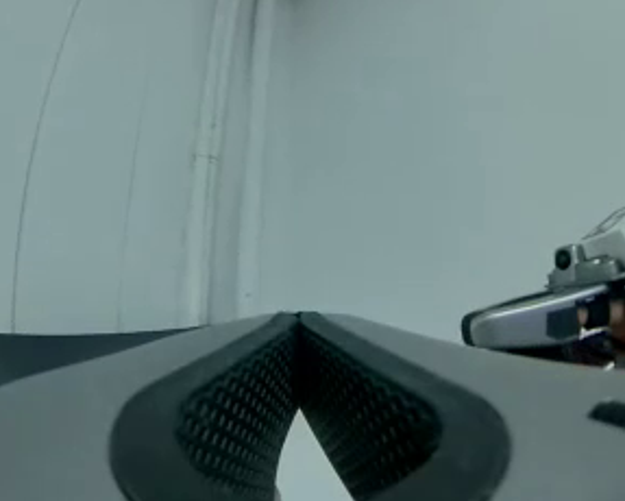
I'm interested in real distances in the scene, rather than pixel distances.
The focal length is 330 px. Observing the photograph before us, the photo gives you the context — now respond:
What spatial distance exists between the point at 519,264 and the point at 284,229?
0.846 m

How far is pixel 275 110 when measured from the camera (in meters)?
1.302

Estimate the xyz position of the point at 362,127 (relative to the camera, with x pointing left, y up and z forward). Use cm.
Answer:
(-19.2, 45.0, 115.1)

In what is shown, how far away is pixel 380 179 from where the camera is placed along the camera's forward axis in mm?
1107

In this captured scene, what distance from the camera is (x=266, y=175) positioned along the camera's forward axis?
126.4cm

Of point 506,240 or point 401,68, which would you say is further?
point 401,68

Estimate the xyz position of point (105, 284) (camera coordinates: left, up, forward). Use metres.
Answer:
(0.618, -0.129, 0.916)

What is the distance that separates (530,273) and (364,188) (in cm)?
58.9

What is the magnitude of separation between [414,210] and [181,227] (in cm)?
78.5

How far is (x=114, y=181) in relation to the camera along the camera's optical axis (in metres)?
0.906

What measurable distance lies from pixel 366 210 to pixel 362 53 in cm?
64.7

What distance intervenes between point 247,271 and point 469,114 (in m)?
0.922

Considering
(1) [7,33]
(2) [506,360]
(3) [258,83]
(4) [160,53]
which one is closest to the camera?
(2) [506,360]

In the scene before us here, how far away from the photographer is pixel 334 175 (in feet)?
3.993

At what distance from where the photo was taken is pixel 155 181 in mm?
1009

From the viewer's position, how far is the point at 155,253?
1.034 m

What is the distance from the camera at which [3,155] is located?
0.652 m

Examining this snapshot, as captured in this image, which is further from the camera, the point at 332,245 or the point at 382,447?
the point at 332,245

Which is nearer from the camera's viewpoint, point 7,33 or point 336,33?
point 7,33

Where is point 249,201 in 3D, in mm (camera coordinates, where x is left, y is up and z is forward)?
(235, 177, 1202)

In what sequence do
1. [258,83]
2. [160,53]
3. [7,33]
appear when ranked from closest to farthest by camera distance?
[7,33] < [160,53] < [258,83]

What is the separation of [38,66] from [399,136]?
118.5 cm

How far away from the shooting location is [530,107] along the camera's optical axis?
80.9cm
